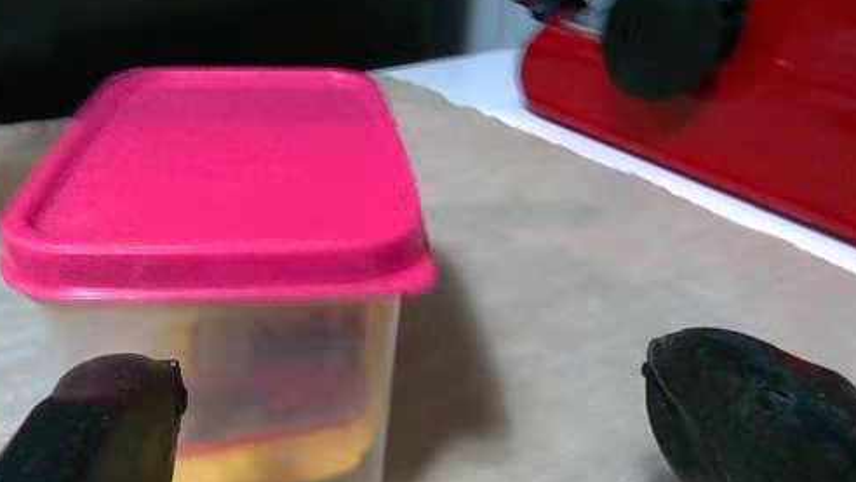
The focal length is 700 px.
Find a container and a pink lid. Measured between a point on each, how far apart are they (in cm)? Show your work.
Container: at (220, 221), depth ≈ 11.4 cm
Pink lid: at (193, 183), depth ≈ 12.7 cm
Gap in the image plane ≈ 1.2 cm
Depth gap = 12.7 − 11.4 = 1.3 cm
Total distance = √(gap in the image plane² + depth gap²) = √(1.2² + 1.3²) = 1.8 cm
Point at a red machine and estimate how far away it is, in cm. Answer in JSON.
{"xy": [773, 91], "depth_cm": 24.9}
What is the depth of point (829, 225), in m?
0.243
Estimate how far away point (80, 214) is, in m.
0.116
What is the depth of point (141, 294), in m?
0.107
